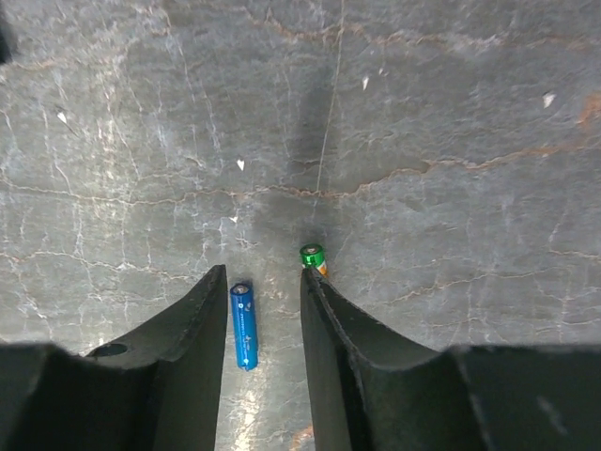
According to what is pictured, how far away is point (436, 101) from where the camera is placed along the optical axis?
16.2cm

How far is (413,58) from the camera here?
15.5cm

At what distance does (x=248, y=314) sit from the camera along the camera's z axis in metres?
0.184

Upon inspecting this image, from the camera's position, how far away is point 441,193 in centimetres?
17.7

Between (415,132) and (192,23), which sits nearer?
(192,23)

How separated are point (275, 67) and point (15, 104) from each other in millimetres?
102

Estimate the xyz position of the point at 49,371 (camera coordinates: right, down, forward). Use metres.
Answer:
(-0.021, 0.012, 0.032)

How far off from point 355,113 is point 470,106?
4.5cm

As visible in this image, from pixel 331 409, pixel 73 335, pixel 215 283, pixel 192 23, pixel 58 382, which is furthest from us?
pixel 73 335

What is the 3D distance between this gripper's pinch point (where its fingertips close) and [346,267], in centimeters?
5.1

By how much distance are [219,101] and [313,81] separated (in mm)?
37

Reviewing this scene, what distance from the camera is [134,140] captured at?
157 mm

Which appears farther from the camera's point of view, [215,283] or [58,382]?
[215,283]

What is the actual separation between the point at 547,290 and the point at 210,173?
0.165 meters

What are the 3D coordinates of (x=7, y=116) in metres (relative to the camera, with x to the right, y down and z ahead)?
(-0.115, -0.043, 0.149)

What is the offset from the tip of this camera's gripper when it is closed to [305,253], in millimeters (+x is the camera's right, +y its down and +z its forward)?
(15, -5, 26)

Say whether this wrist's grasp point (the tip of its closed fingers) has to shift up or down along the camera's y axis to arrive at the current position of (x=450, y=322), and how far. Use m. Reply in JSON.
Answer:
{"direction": "down", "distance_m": 0.030}

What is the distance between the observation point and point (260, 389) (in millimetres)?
210

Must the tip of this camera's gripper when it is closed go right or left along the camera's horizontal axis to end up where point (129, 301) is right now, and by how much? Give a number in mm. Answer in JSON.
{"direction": "left", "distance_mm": 67}

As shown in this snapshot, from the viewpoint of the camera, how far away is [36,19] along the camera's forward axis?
0.138 m

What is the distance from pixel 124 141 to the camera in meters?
0.157

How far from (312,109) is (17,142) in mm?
118

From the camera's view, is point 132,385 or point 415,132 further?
point 415,132

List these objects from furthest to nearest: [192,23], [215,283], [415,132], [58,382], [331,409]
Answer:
[415,132] → [192,23] → [215,283] → [331,409] → [58,382]

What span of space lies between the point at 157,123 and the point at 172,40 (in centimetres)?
3.1

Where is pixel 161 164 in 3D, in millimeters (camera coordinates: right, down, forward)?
(-57, -25, 162)

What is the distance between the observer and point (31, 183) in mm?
160
